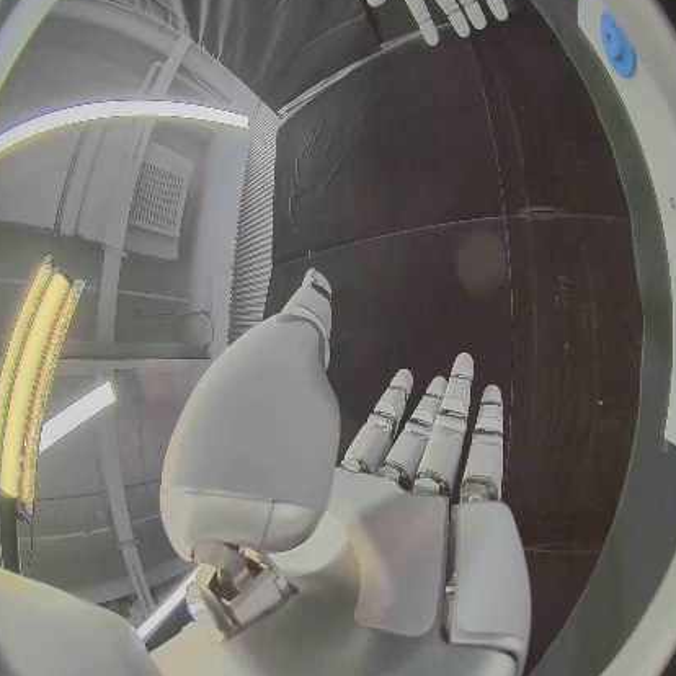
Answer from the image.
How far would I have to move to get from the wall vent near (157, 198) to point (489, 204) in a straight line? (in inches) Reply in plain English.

The actual distance between the wall vent near (157, 198) and point (489, 204) is close to 87.4in.

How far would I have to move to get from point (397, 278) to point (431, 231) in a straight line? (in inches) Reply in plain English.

The actual distance between point (397, 278) and point (431, 231) is close to 6.2in.

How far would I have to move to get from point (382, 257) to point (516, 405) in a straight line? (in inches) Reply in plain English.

The actual distance between point (382, 257) and point (516, 405) is close to 20.5in.

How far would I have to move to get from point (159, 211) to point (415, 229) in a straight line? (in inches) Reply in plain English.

The actual distance between point (159, 211) and point (415, 229) is close to 78.7in.

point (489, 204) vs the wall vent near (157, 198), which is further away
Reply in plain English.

Checking point (489, 204) against the wall vent near (157, 198), the farther from the camera turns out to be the wall vent near (157, 198).

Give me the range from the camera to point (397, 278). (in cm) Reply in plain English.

The z-distance from the camera to point (397, 278) is 65.7cm.

